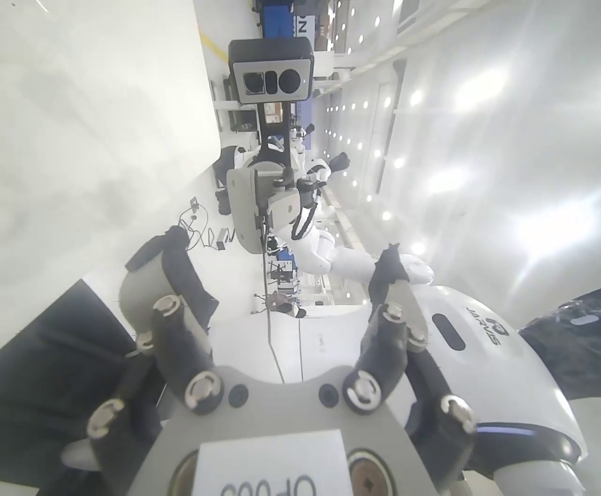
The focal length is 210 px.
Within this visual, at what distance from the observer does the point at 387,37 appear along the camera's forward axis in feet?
15.161

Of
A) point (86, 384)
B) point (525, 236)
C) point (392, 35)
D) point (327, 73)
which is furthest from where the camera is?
point (327, 73)

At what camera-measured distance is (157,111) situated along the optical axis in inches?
12.98

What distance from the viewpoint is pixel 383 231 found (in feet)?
19.173

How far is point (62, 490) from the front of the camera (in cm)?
44.5

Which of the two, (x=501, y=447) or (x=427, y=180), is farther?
(x=427, y=180)

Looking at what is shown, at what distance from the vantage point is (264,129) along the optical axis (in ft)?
0.740

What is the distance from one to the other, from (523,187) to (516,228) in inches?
25.97

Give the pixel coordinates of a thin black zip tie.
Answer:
(268, 326)

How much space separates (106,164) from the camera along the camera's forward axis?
23.5 cm

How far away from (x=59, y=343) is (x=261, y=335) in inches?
18.14

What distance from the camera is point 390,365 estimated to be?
0.069 meters

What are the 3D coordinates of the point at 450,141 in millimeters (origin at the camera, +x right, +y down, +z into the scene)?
(3140, -2042, 4072)

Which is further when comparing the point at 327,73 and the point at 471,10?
the point at 327,73

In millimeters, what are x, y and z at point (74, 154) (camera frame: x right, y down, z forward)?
(-206, -88, 201)

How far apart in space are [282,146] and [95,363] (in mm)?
678

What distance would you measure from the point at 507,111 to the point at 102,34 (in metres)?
5.247

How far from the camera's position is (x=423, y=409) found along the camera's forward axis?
0.071 meters
